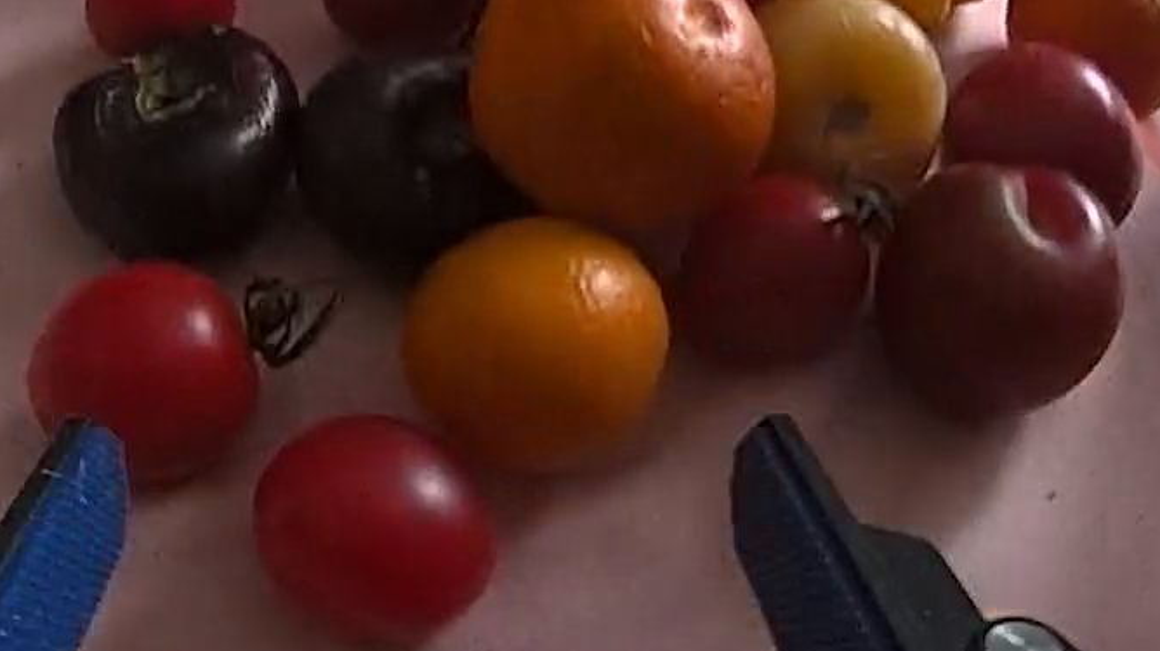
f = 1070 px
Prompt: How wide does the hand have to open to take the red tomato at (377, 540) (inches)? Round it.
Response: approximately 1 inch

